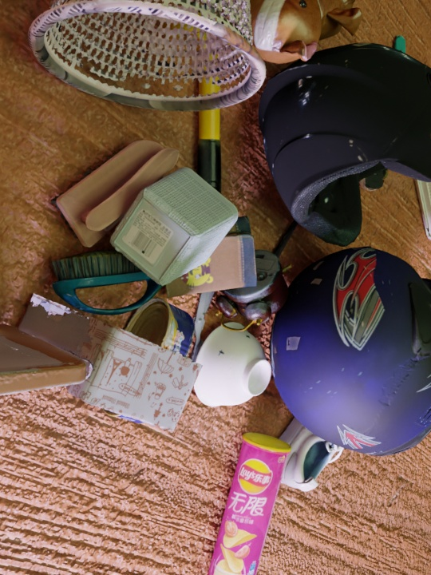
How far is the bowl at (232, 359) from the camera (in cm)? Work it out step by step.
Opposite edges: (232, 321), (232, 406)
Physical size across the line of sight ≈ 11.2 cm
Apparent size = 406 - 321 = 85 px
Focal length ≈ 730 px
Distance = focal length * physical size / apparent size = 730 * 11.2 / 85 = 96.2 cm
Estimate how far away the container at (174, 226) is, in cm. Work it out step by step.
Opposite edges: (211, 185), (140, 270)
Physical size across the line of sight ≈ 12.0 cm
Apparent size = sqrt((211 - 140)^2 + (270 - 185)^2) = 111 px
Distance = focal length * physical size / apparent size = 730 * 12.0 / 111 = 78.9 cm
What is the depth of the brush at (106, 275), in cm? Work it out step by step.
Opposite edges: (55, 291), (161, 286)
Physical size across the line of sight ≈ 11.9 cm
Apparent size = sqrt((161 - 55)^2 + (291 - 286)^2) = 106 px
Distance = focal length * physical size / apparent size = 730 * 11.9 / 106 = 82.0 cm
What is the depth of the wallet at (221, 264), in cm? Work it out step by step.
Opposite edges: (166, 285), (255, 285)
Physical size across the line of sight ≈ 10.9 cm
Apparent size = 255 - 166 = 89 px
Distance = focal length * physical size / apparent size = 730 * 10.9 / 89 = 89.4 cm
